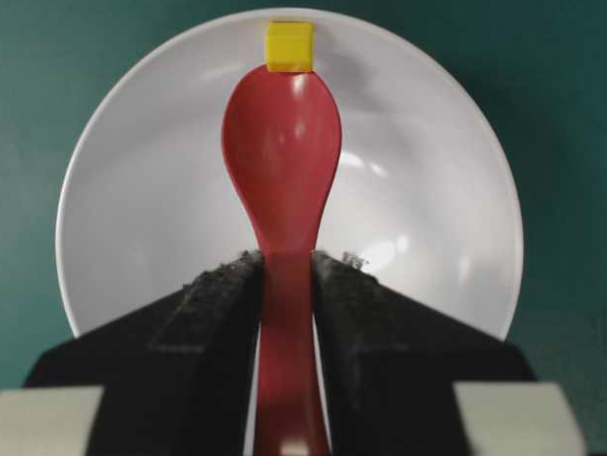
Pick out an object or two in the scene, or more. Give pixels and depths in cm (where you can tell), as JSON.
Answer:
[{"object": "spoon", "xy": [280, 153]}, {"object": "yellow hexagonal prism block", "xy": [288, 45]}, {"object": "bowl", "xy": [420, 192], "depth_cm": 23.6}]

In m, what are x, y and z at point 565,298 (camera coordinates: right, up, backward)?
(0.106, -0.029, -0.259)

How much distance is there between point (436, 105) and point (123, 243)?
0.392 ft

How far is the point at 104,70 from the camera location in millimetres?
276

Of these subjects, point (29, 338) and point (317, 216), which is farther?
point (29, 338)

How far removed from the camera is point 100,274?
0.223 m

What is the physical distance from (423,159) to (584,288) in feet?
0.296

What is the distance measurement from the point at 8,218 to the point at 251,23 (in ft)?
0.502

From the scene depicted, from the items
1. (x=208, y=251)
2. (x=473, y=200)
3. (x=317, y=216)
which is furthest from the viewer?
(x=208, y=251)

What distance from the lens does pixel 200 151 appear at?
0.795ft

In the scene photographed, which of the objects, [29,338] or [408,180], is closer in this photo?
[408,180]

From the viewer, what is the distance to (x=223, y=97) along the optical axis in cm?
22.8

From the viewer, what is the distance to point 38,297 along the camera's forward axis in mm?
283

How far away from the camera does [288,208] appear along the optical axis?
0.568 ft

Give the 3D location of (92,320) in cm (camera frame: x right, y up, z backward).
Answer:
(-7.1, -3.1, -21.5)

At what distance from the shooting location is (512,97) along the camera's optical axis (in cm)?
25.9

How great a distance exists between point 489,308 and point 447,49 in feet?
0.365

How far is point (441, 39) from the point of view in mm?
260
